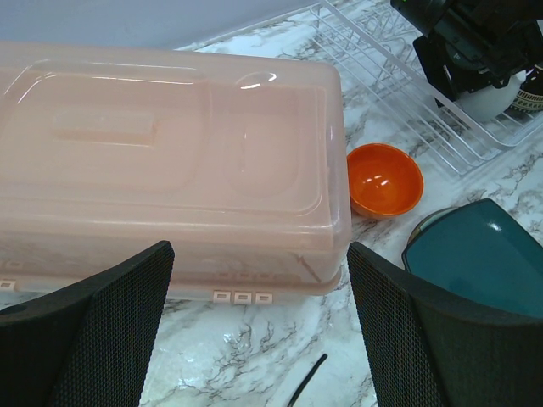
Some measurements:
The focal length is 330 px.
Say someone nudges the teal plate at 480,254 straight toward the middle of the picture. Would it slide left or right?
Left.
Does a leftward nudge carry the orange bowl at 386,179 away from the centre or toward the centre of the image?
Toward the centre.
